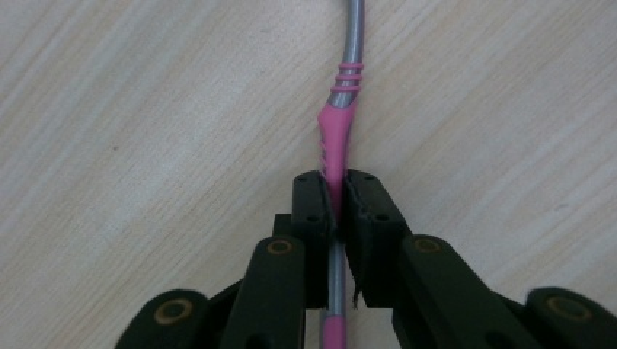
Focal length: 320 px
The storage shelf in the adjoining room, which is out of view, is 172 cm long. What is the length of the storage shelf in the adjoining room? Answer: 172 cm.
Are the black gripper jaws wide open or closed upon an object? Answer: Closed upon an object.
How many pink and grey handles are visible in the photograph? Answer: There is one pink and grey handle visible.
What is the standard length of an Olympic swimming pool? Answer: An Olympic swimming pool is 50 metres long.
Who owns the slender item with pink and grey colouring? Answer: The owner of the item cannot be determined from the photograph.
Find the distance between the pink toothbrush near (335, 138) and the camera. (in centimeters) Number only. Answer: 9.2
